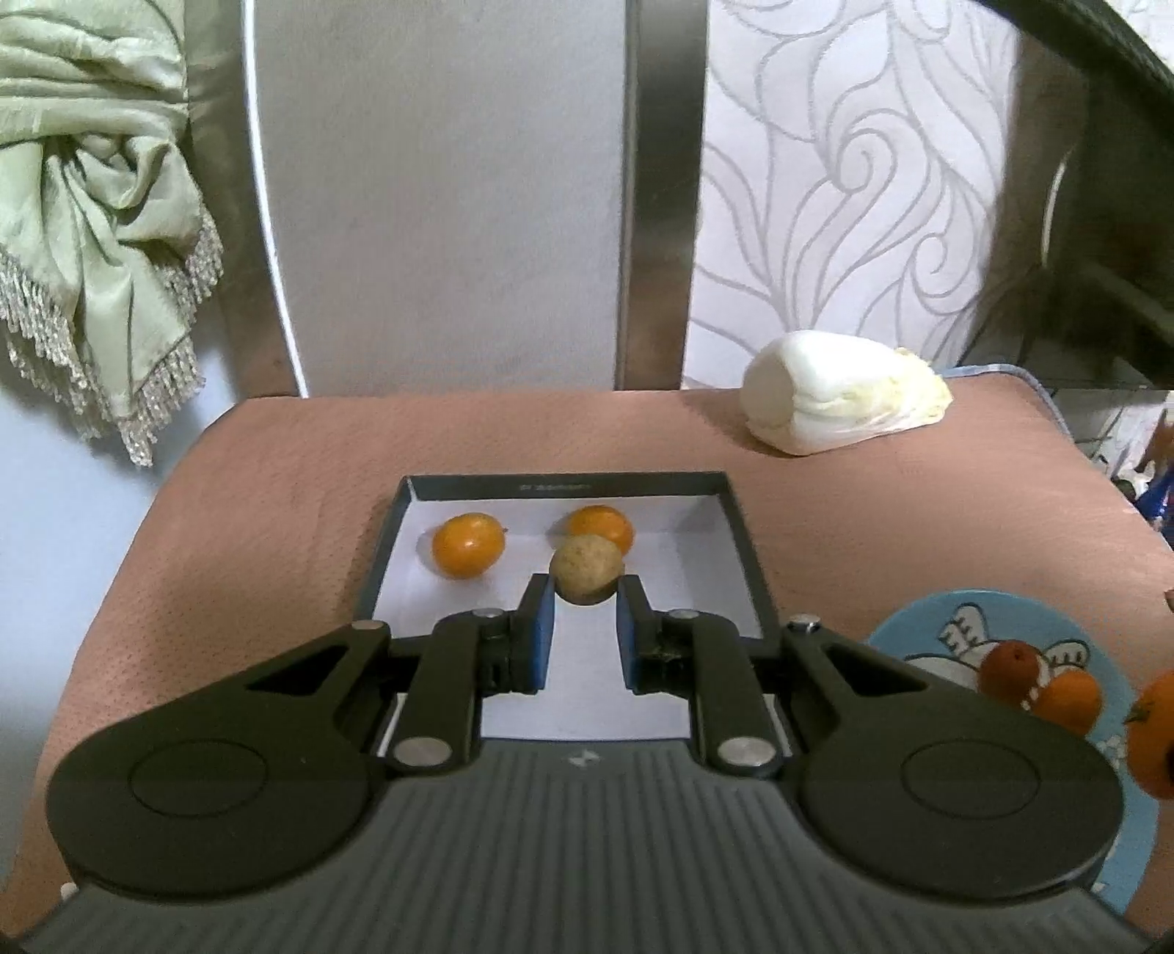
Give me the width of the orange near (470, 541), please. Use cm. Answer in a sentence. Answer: That'd be about 3.7 centimeters.
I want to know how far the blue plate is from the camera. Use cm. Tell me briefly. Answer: Close to 22.1 centimeters.
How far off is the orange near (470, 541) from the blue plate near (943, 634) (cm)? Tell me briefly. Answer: About 24.2 centimeters, straight-line.
